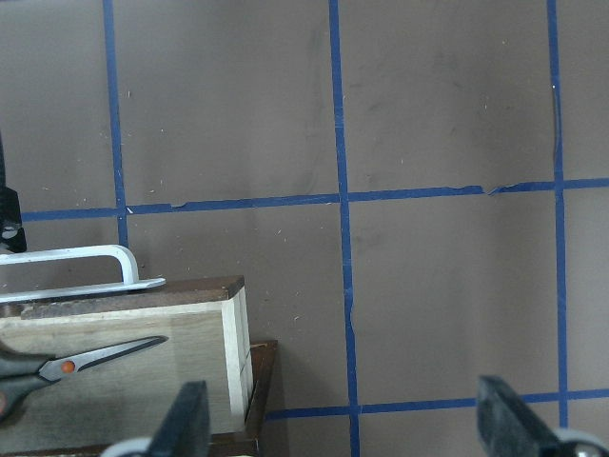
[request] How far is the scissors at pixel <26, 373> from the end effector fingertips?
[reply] 288 mm.
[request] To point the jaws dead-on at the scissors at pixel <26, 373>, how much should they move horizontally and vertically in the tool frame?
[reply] 226 mm left, then 69 mm down.
